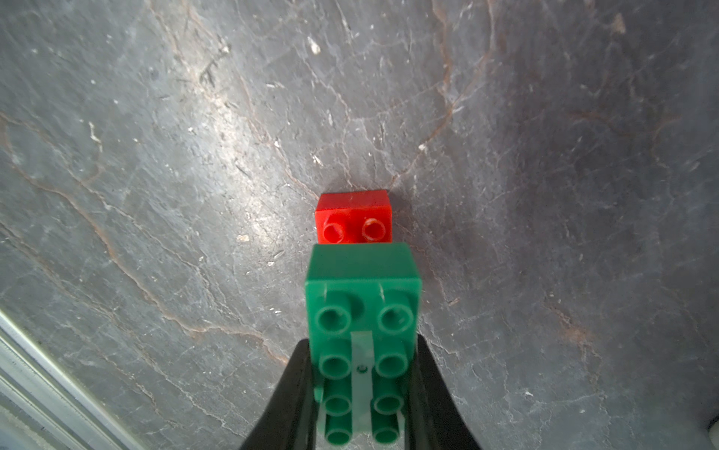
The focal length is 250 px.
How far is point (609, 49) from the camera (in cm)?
9.1
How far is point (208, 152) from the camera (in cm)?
10.9
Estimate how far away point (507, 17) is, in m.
0.088
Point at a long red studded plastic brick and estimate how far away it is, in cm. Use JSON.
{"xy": [353, 214], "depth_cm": 10.3}
